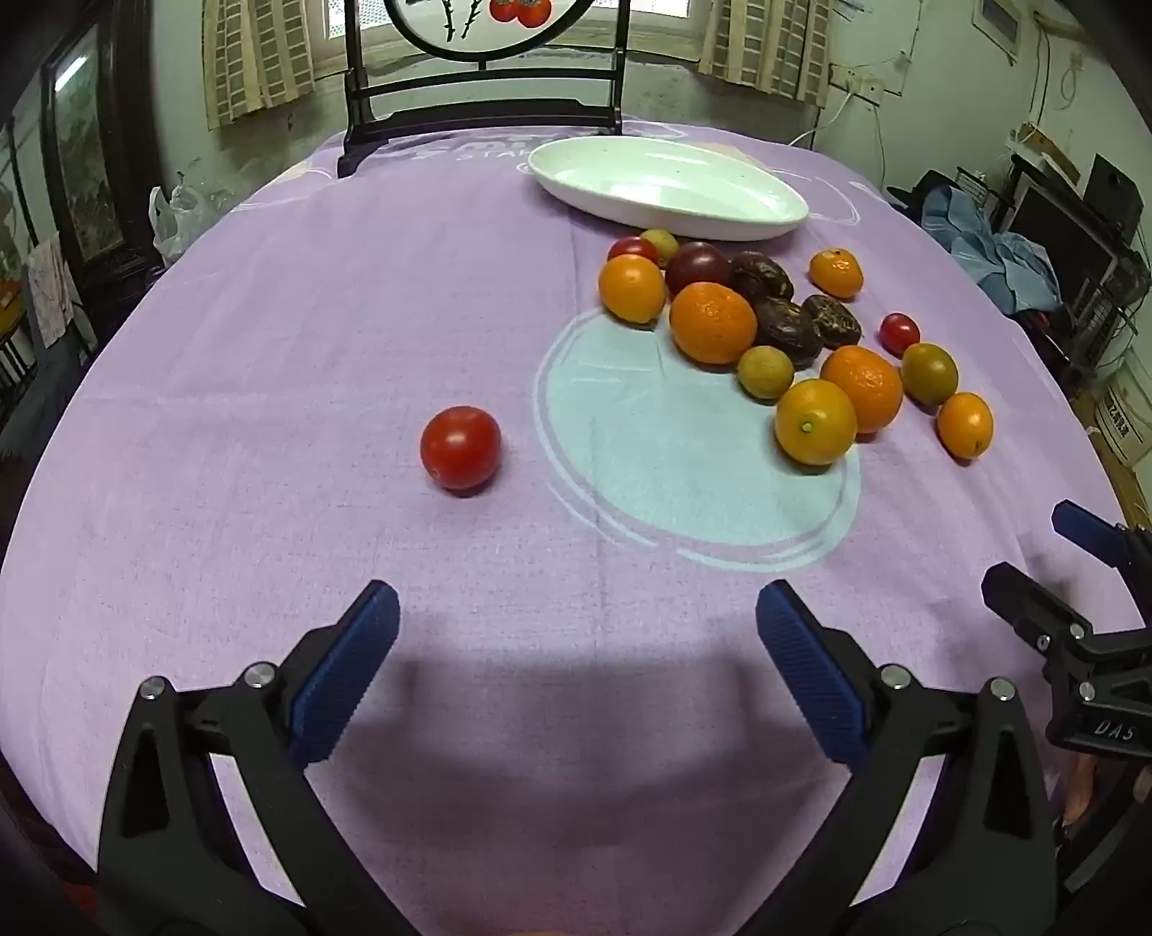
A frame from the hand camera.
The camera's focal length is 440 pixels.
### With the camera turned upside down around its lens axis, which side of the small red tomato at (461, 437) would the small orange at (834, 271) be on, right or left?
Left.

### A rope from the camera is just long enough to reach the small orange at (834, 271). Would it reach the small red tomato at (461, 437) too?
Yes.

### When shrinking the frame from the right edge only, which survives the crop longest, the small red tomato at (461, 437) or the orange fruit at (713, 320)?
The small red tomato.

